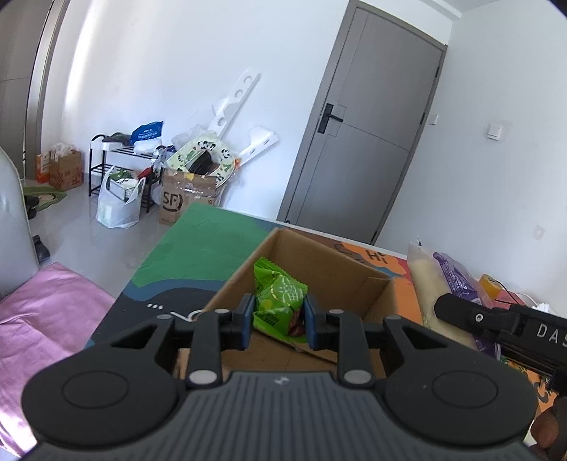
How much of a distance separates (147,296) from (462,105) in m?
1.891

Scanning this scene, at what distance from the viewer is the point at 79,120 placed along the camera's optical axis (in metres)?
1.636

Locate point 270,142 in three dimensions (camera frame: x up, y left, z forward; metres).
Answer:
(0.631, 0.070, 1.674)

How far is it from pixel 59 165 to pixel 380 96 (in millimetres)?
2599

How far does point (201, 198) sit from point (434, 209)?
1503 mm

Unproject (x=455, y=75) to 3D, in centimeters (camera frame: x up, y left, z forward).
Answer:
(116.0, -125.1, 131.2)

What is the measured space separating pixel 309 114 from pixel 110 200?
4.842ft

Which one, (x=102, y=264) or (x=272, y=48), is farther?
(x=272, y=48)

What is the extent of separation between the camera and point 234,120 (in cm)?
172.4

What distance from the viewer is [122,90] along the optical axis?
1563 mm

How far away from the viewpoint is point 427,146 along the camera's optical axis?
64.17 inches

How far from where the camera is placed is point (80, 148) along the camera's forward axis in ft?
5.736

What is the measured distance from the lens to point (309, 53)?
1507 millimetres

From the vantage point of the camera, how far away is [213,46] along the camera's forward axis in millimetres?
1466

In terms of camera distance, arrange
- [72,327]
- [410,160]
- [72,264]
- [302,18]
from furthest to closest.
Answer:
1. [410,160]
2. [302,18]
3. [72,264]
4. [72,327]

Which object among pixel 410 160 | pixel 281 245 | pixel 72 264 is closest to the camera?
pixel 281 245

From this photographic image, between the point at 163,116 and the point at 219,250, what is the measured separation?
5.747ft

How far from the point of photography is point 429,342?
7.7cm

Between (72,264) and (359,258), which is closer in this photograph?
(359,258)

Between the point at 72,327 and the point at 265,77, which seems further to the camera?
the point at 265,77

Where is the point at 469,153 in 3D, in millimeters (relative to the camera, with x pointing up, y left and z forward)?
(484, -1088, 1184)

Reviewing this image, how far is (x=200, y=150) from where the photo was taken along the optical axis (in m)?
1.491

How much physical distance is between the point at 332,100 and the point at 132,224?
5.371 feet
